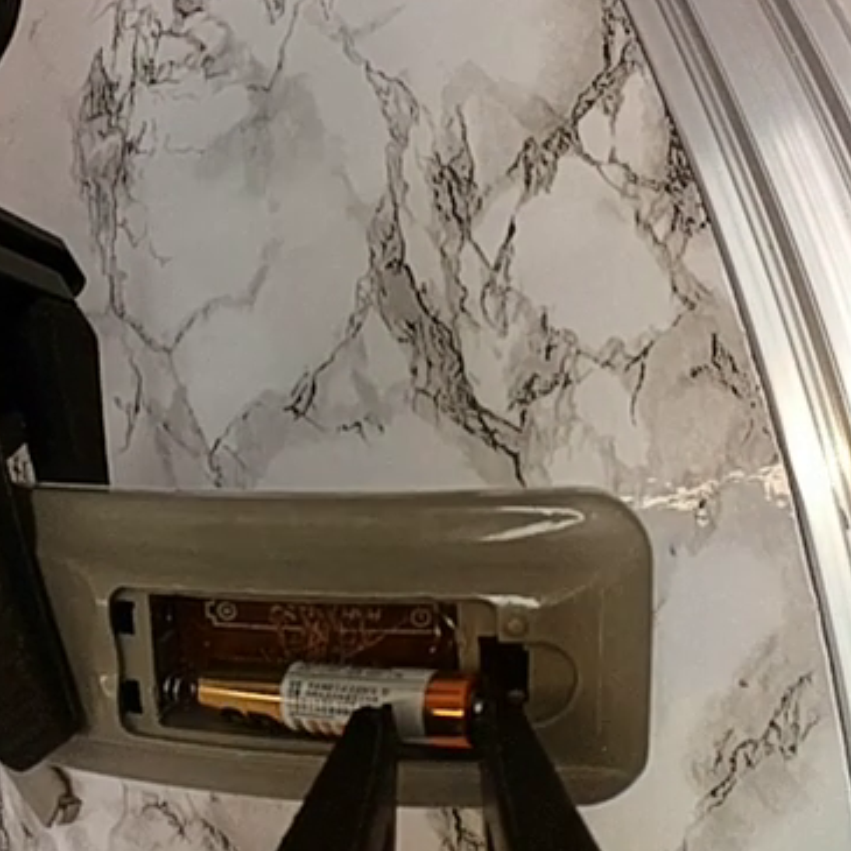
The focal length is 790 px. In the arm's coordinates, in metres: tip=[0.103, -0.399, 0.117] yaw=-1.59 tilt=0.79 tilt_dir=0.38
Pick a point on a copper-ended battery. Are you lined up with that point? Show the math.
Copper-ended battery: pixel (308, 698)
Spot straight below the gripper: (439, 738)
Gap right in the picture ≈ -0.018 m
Gap up in the picture ≈ 0.005 m
Picture right, in the arm's axes = (cos(yaw), sin(yaw)) = (cos(-1.59), sin(-1.59)) = (-0.019, -1.000)
Picture up, in the arm's axes = (-sin(yaw), cos(yaw)) = (1.000, -0.019)
Move = gap right * picture right + gap up * picture up = -0.018 * (-0.019, -1.000) + 0.005 * (1.000, -0.019) = (0.005, 0.018) m
Target = tip + move = (0.103, -0.399) + (0.005, 0.018) = (0.108, -0.381) m
Length of the move = sqrt(0.005^2 + 0.018^2) = 0.019 m
Lined up (within 0.02 m)? 0.019 < 0.02, so yes
